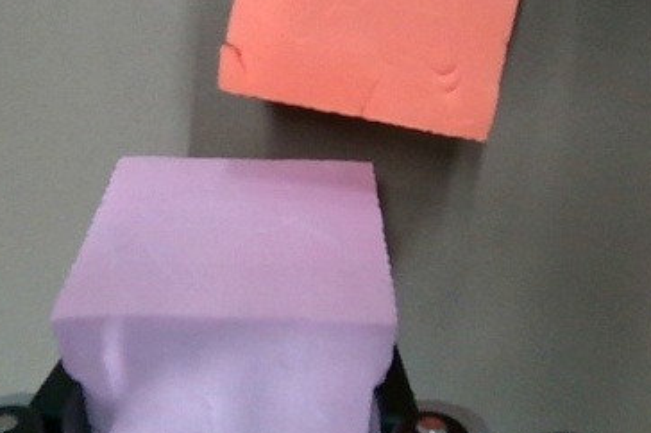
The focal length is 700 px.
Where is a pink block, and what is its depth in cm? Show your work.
Location: (224, 319)
Endpoints: (59, 343), (390, 350)
Size in pixels = √((390 − 59)² + (350 − 343)²) = 331 px
Physical size ≈ 6.2 cm
Depth = focal length × physical size ÷ size in pixels = 700 × 6.2 ÷ 331 = 13.1 cm
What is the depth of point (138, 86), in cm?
21.0
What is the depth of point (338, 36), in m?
0.145
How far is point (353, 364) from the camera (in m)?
0.129
